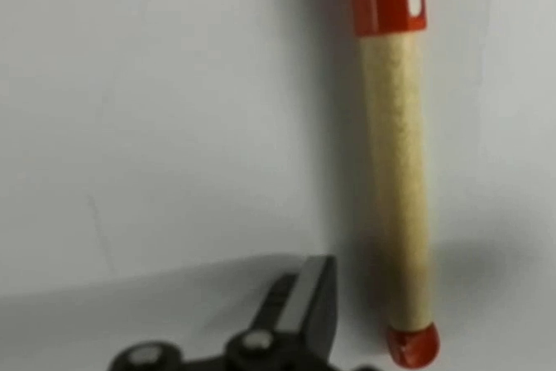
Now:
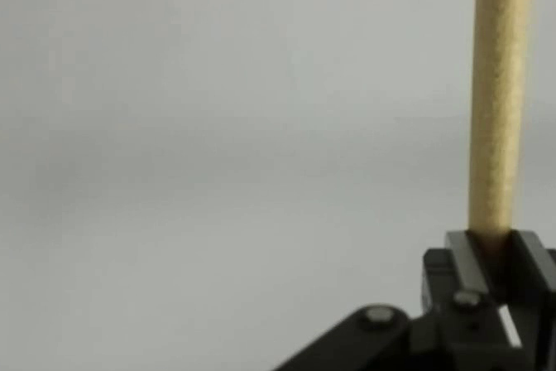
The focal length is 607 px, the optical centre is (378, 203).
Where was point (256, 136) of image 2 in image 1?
out of view
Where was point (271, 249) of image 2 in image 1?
out of view
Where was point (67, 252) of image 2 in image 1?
out of view
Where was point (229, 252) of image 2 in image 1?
out of view
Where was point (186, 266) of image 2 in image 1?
out of view
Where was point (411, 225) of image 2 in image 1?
out of view
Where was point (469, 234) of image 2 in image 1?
on the gripper
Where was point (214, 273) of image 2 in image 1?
out of view
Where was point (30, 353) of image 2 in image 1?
out of view
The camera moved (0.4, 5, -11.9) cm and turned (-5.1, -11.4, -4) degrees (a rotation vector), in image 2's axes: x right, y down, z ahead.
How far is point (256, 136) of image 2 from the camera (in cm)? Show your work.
In image 1: out of view, so can't triangulate
Estimated depth ≈ 27.1 cm
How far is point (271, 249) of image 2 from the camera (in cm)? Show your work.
In image 1: out of view, so can't triangulate
Estimated depth ≈ 28.6 cm
